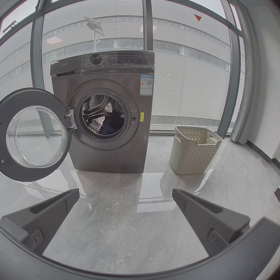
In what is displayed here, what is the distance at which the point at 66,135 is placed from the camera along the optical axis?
1.618 ft

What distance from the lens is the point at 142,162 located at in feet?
2.423

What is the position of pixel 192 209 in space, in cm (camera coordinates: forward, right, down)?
(7.1, 4.6, 5.8)

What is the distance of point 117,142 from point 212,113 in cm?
165.4

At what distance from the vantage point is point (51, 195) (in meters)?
0.487

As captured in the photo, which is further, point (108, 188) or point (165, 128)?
point (165, 128)

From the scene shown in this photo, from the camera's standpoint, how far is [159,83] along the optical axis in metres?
1.131

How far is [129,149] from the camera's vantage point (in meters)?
0.668

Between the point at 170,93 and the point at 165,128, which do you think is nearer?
the point at 170,93

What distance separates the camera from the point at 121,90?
0.485 metres

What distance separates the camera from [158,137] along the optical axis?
4.650ft

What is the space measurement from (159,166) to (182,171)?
0.672 ft

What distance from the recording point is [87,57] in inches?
14.48

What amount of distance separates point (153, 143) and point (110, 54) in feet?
3.397

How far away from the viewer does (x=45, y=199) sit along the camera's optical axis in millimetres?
447

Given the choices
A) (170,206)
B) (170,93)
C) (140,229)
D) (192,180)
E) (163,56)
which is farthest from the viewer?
(170,93)

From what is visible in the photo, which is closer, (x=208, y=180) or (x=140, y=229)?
(x=140, y=229)

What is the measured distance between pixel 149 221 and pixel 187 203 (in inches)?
22.84

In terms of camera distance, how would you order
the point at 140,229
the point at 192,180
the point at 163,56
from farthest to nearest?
1. the point at 163,56
2. the point at 192,180
3. the point at 140,229

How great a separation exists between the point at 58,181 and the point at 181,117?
1.651 meters

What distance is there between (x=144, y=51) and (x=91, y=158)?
750 mm

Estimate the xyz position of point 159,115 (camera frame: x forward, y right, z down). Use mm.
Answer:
(1373, 278, -336)

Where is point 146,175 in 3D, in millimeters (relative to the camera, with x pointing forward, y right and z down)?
(797, 54, 292)
